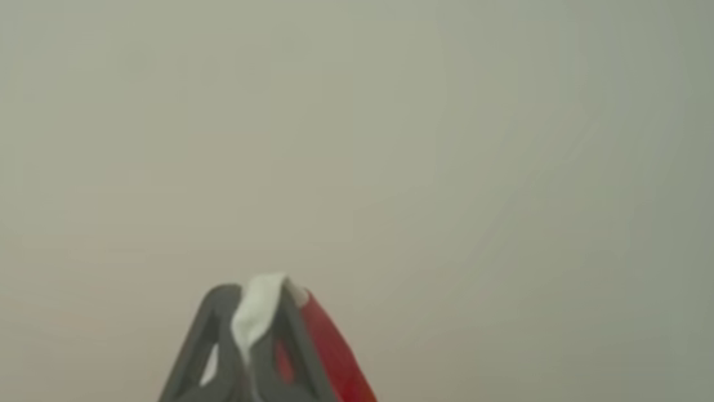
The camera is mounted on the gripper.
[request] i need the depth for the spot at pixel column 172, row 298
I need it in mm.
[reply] About 320 mm.
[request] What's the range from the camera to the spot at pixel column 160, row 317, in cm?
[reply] About 32.3 cm.
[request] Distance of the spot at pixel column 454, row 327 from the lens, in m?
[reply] About 0.309 m.
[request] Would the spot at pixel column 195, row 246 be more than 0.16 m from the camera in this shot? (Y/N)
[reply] Y.
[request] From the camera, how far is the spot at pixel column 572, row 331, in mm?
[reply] About 303 mm.
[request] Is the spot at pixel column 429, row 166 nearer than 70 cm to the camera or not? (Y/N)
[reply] Y.
